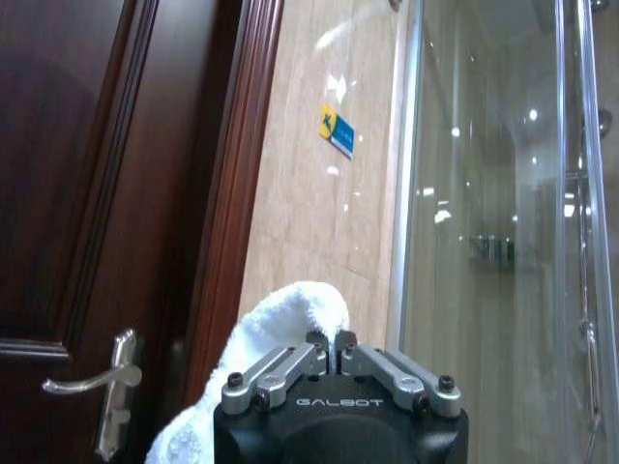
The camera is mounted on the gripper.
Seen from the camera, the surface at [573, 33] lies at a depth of 75 cm.
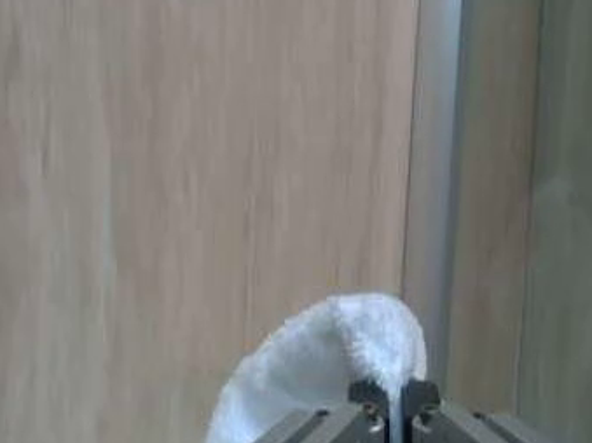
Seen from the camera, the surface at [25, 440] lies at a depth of 22 cm.
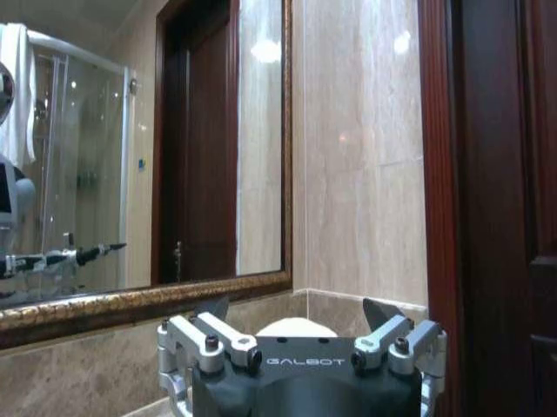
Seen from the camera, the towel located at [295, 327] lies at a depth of 68 cm.
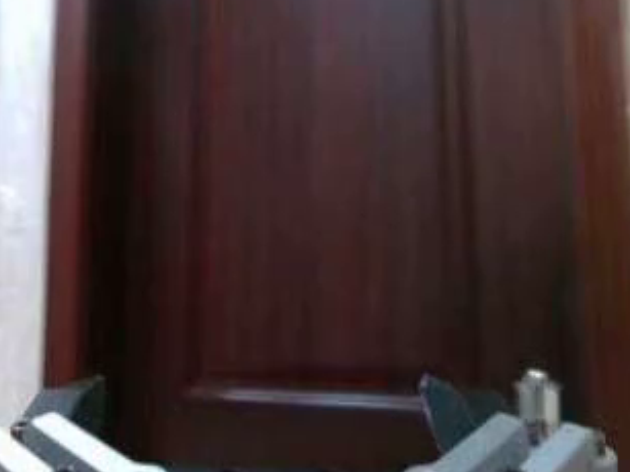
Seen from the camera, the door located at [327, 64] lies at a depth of 94 cm.
